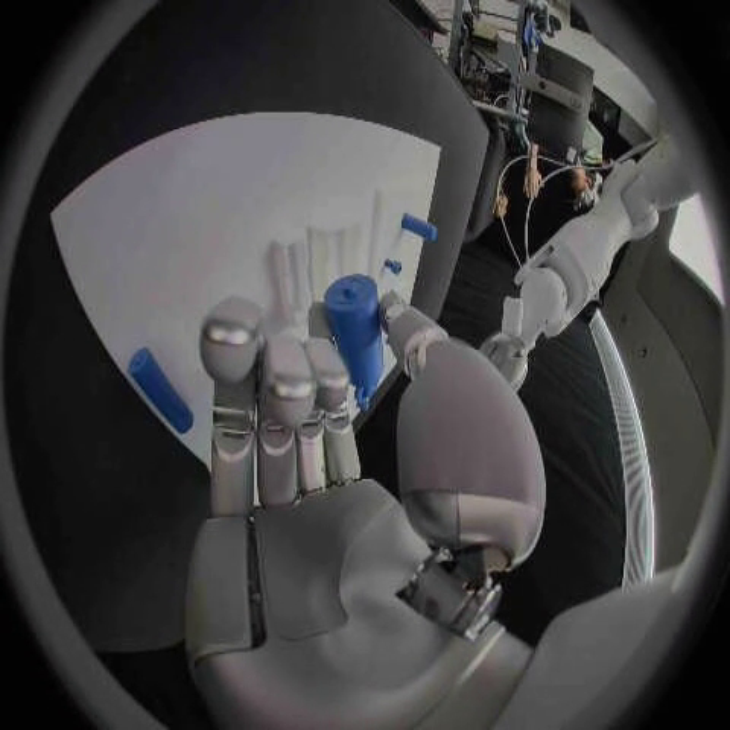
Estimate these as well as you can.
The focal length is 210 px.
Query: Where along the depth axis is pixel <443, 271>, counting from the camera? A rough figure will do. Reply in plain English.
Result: From the viewpoint of this photo, pixel <443, 271> is 56 centimetres away.
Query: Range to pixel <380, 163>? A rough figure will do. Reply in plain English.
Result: The distance from the camera to pixel <380, 163> is 17 centimetres.
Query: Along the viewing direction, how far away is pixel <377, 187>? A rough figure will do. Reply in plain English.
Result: Seen from the camera, pixel <377, 187> lies at a depth of 18 centimetres.
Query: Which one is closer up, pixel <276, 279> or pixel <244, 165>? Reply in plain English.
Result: Of pixel <276, 279> and pixel <244, 165>, the camera is closer to pixel <244, 165>.
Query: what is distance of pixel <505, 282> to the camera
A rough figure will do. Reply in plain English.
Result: Pixel <505, 282> has a depth from the camera of 176 centimetres.
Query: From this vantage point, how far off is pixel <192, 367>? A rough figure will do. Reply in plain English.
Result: Along the camera's viewing axis, pixel <192, 367> is 11 centimetres out.
